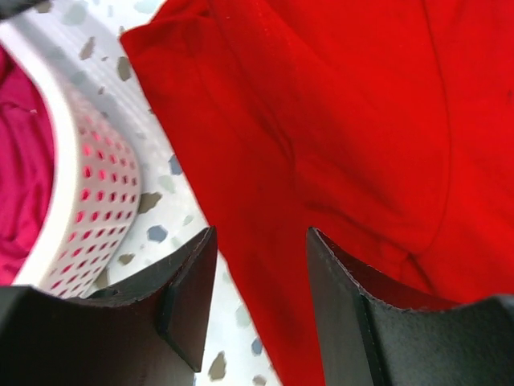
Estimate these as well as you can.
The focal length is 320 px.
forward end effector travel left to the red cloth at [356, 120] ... 2 in
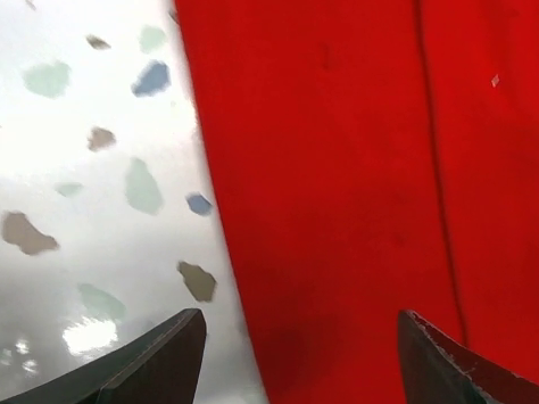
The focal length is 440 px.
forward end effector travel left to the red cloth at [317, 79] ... 4 in
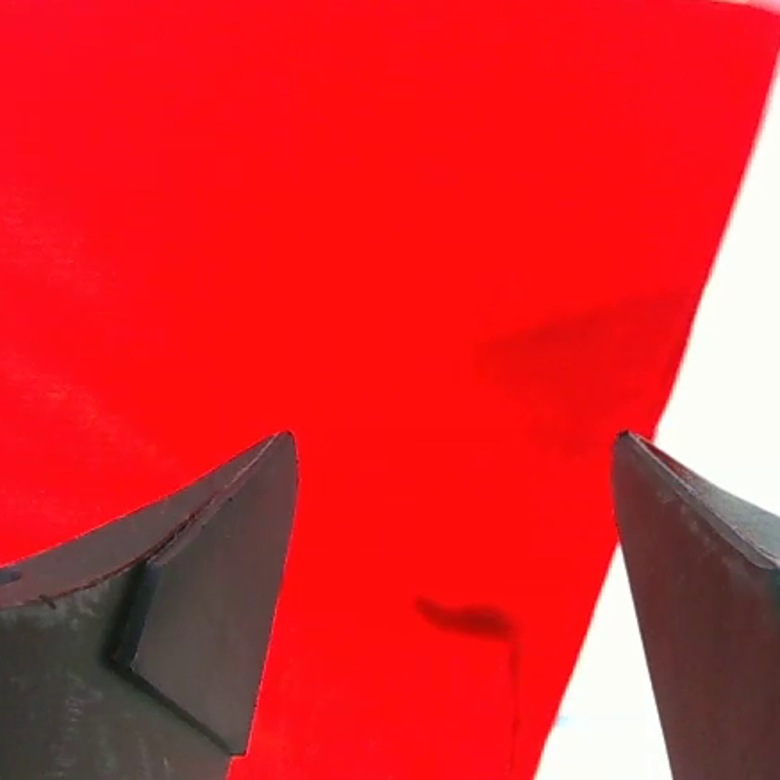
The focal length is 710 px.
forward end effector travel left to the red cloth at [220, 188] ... 3 in
